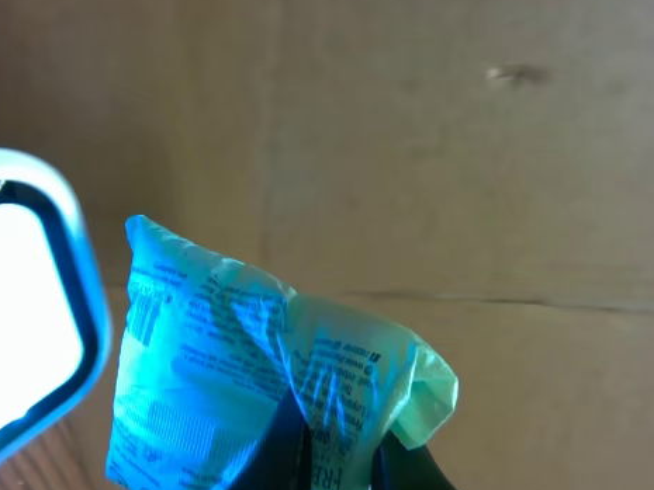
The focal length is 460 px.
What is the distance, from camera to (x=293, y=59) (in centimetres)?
17.4

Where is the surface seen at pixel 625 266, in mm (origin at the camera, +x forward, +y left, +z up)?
(190, -128, -9)

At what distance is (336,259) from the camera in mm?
210

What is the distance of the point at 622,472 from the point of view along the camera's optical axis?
0.792 feet

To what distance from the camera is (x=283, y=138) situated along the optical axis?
0.618ft

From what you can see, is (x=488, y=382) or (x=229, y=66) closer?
(x=229, y=66)

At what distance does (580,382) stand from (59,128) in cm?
26.8

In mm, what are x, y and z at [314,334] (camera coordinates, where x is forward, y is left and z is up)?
(84, 2, -16)

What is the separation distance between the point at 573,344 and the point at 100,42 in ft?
0.80

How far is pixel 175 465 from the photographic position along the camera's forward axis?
10.0cm

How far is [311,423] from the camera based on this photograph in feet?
0.25

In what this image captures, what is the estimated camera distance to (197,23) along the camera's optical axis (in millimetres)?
173

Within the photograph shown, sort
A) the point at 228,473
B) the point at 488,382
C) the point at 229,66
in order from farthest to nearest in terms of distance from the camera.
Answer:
the point at 488,382 > the point at 229,66 > the point at 228,473

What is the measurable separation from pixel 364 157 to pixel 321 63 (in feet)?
0.13

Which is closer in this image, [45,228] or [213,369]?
[213,369]

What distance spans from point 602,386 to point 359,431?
0.655 feet

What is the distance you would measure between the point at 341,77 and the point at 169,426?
0.13 m

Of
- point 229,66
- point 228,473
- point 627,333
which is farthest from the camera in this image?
point 627,333

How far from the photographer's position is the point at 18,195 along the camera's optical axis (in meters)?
0.12

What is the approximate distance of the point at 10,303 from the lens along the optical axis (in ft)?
0.41

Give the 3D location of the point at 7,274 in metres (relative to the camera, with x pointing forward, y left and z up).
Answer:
(0.124, 0.086, -0.008)

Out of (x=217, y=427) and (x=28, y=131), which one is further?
(x=28, y=131)

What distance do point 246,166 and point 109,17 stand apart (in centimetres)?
7.7
